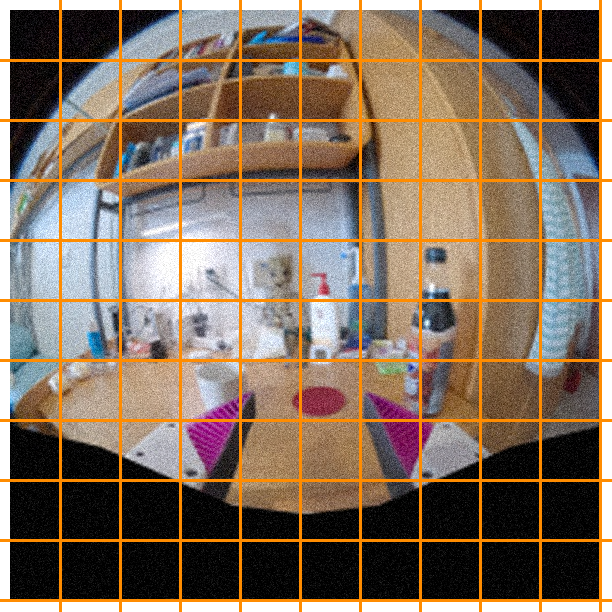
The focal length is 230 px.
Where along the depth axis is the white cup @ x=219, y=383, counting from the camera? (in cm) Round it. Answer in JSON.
{"value_cm": 30}
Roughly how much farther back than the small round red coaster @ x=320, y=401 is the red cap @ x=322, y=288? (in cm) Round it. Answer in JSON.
{"value_cm": 19}
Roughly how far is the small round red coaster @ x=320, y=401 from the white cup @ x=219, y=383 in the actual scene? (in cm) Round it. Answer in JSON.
{"value_cm": 17}
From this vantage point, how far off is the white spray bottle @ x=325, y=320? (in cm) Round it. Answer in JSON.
{"value_cm": 55}
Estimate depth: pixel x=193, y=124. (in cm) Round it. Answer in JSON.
{"value_cm": 43}
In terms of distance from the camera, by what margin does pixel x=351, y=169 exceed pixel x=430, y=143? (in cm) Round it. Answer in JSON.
{"value_cm": 33}
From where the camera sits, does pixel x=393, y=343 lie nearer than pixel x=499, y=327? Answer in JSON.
{"value": false}
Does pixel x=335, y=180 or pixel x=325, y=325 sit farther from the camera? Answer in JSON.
{"value": "pixel x=335, y=180"}
